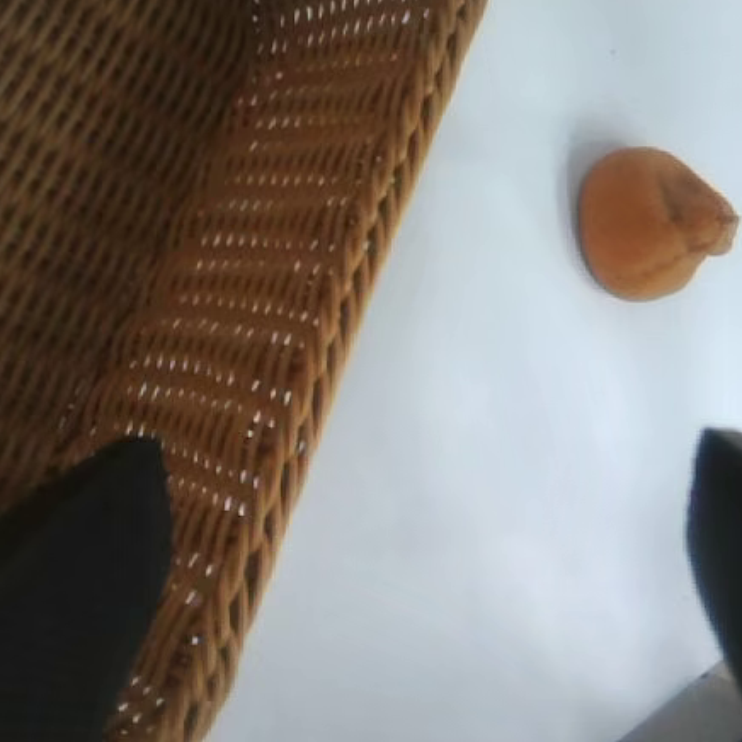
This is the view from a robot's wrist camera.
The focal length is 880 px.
How wide is the orange @ (x=650, y=223), for grasping purposes? Tell me briefly.
I'd say 0.073 meters.
What distance separates the orange @ (x=650, y=223) from the basket @ (x=312, y=290)? Tell me briefly.
0.251 meters
